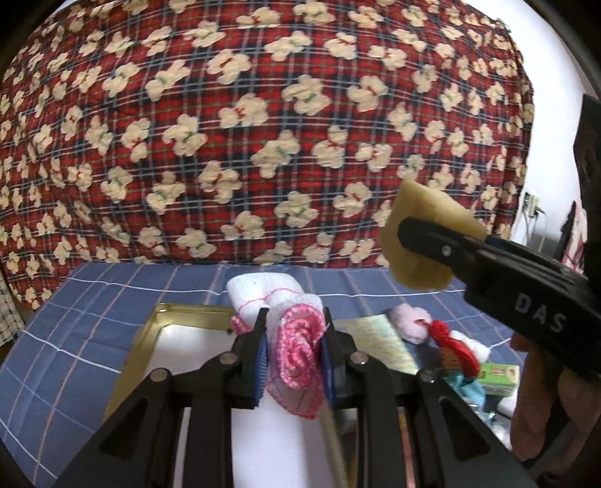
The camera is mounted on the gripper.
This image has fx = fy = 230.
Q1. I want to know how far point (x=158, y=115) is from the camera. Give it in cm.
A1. 27.9 cm.

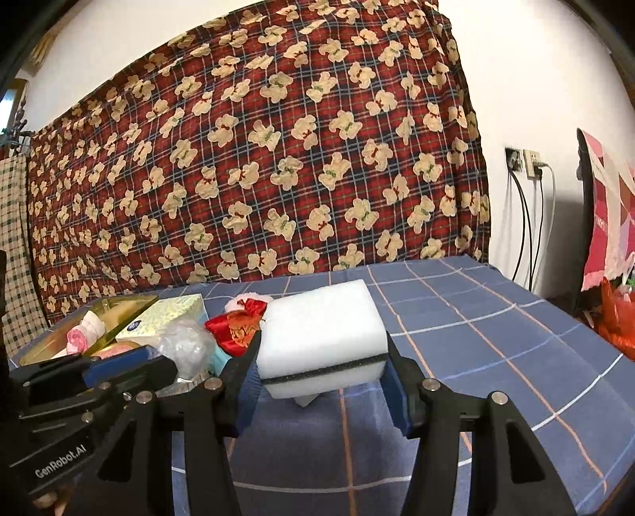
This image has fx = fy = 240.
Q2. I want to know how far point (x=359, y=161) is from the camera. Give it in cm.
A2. 49.8 cm.

